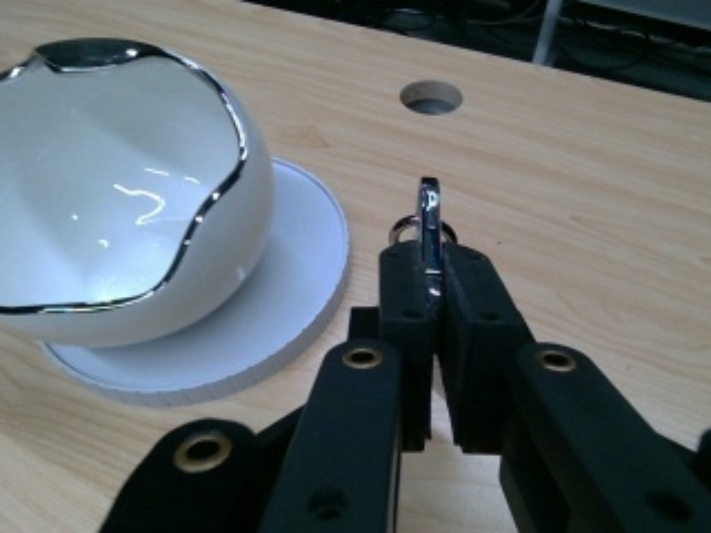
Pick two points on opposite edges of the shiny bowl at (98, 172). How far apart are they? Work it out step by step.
Real size ≈ 12.2 cm
Edge pixels: (96, 41), (96, 345)
Size in the image = 345 - 41 = 304 px
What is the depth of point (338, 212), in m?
0.280
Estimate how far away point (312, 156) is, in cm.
33.5
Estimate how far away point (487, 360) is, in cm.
7.8
